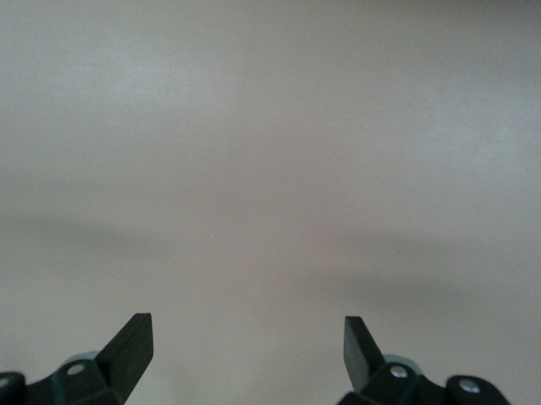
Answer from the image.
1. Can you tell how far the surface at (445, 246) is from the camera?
53.3 centimeters
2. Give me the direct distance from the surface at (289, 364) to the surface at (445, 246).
33.9 centimeters
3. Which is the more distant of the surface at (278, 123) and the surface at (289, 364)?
the surface at (289, 364)
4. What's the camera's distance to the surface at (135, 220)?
54.5 centimeters
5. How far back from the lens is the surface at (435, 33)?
47.4 centimeters
